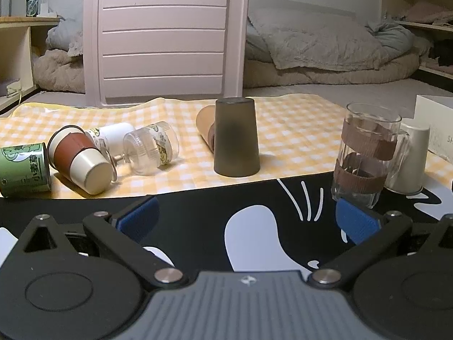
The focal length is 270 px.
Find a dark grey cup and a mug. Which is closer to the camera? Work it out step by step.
Dark grey cup: at (236, 137), depth ≈ 40.2 cm
Mug: at (367, 157), depth ≈ 30.5 cm
Comparison: 30.5 < 40.2
Answer: mug
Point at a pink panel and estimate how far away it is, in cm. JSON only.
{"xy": [166, 45], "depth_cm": 75.9}
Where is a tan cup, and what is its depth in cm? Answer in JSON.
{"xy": [207, 126], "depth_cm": 50.1}
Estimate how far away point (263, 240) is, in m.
0.279
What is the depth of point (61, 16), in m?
1.021
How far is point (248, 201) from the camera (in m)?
0.345
